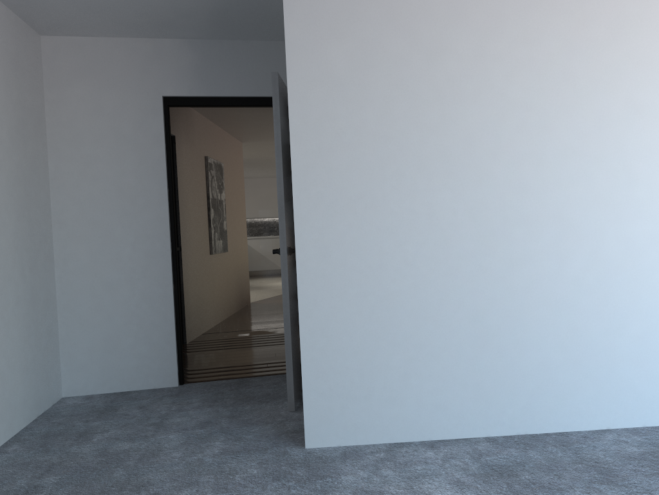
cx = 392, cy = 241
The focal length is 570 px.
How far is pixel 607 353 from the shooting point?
289cm

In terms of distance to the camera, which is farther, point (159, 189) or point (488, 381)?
point (159, 189)

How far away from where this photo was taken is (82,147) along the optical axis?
3.95m

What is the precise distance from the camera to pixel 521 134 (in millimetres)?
2842

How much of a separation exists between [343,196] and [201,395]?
195 cm

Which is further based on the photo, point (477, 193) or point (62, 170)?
point (62, 170)

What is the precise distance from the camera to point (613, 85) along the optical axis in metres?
2.86

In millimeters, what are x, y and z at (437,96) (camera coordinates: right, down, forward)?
(227, -723, 2816)

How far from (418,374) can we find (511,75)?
1.57 metres

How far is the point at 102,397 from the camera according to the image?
3888mm

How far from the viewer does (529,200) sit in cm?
285

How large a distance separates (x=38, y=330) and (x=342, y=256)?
2215mm

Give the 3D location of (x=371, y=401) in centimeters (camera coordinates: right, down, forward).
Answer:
(-10, 80, 283)

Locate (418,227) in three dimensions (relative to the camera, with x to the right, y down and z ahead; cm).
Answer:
(13, -7, 283)

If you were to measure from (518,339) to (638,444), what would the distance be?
2.39 ft

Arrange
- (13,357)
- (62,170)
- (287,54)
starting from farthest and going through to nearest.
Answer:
(62,170) > (13,357) > (287,54)

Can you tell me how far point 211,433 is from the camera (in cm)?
310

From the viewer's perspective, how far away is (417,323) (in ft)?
9.30

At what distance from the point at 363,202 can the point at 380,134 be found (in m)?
0.35

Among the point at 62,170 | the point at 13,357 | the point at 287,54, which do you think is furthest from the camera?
the point at 62,170

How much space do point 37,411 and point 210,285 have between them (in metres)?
3.19

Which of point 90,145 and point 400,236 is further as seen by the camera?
point 90,145

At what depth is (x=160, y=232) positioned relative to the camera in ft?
13.3
